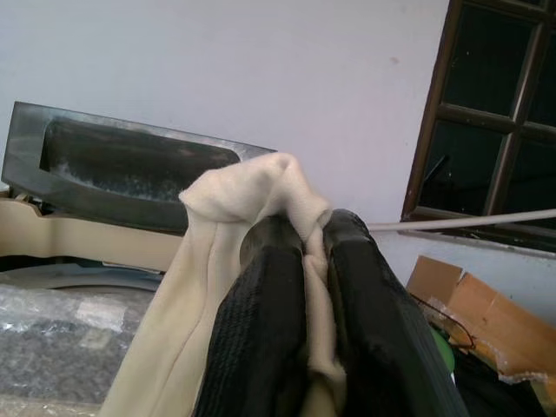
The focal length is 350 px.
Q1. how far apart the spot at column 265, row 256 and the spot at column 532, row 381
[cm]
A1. 87.2 centimeters

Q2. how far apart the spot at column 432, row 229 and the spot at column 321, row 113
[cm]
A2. 41.1 centimeters

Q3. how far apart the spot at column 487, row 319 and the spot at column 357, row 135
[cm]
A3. 49.5 centimeters

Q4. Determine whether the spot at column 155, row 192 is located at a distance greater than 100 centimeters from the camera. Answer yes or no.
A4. no

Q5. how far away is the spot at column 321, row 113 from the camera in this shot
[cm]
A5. 85.7 centimeters

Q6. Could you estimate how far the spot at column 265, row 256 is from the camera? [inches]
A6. 2.7 inches

